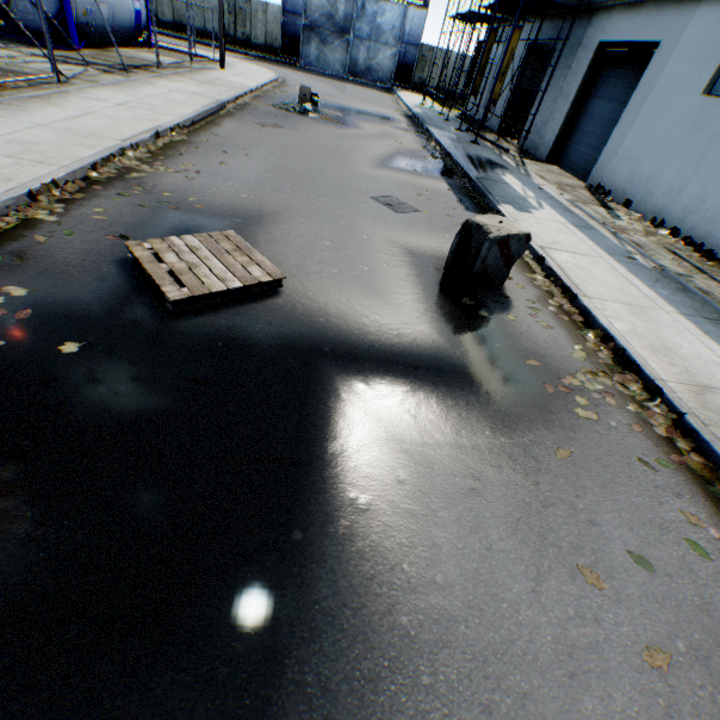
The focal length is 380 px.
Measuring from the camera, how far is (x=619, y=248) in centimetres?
800

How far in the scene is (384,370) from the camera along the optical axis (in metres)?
3.78

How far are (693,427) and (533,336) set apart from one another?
182 cm

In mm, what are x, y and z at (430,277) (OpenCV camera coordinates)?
(1051, -1225, 5608)

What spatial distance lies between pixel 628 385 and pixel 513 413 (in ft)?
5.86

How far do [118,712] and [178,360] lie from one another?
2.31m

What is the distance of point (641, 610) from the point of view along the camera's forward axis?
245 cm

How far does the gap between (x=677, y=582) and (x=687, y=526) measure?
0.60 m

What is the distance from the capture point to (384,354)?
397 centimetres

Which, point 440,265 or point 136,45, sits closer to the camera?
point 440,265

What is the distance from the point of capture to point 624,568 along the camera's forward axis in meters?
2.65

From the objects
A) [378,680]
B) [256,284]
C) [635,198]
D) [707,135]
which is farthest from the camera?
[635,198]

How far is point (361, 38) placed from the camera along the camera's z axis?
31.5m

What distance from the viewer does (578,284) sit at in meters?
5.99

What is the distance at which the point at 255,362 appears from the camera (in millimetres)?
3503

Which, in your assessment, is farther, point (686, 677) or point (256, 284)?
point (256, 284)

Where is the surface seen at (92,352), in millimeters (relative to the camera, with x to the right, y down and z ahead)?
(-2245, -66, 3225)

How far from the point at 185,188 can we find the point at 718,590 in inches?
313

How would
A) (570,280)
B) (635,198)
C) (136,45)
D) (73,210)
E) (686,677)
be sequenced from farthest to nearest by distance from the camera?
1. (136,45)
2. (635,198)
3. (570,280)
4. (73,210)
5. (686,677)

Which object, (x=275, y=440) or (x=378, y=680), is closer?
(x=378, y=680)

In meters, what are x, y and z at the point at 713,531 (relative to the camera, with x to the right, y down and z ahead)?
(2.82, 1.36, 3.04)

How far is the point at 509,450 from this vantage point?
3.28 m

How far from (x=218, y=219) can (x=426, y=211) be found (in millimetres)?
4290
